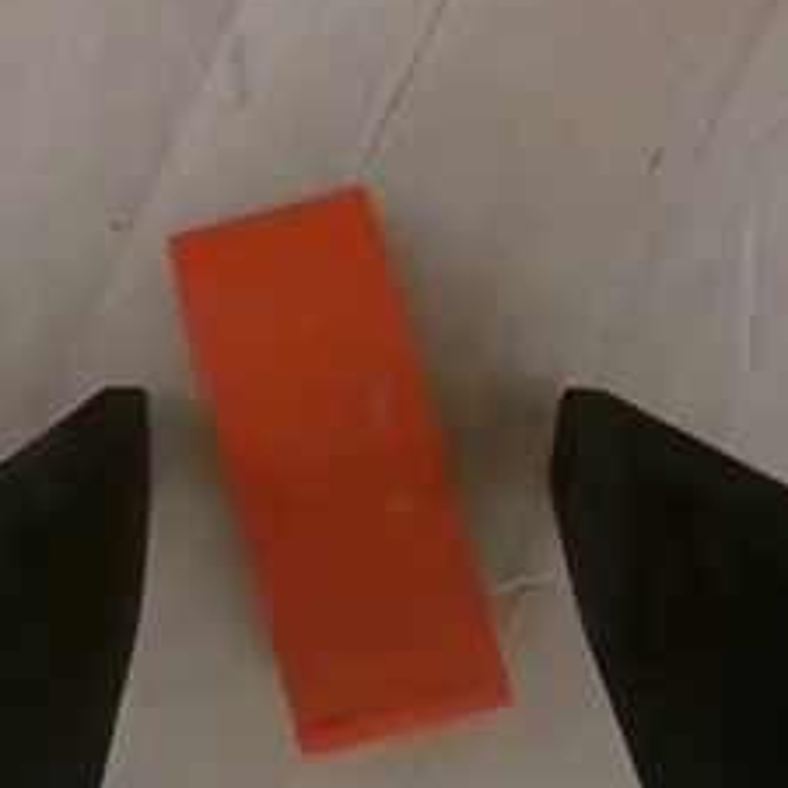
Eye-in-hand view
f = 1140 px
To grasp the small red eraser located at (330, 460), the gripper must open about 2 cm.
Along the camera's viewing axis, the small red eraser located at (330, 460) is 10 cm out.
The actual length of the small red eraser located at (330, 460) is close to 5 cm.
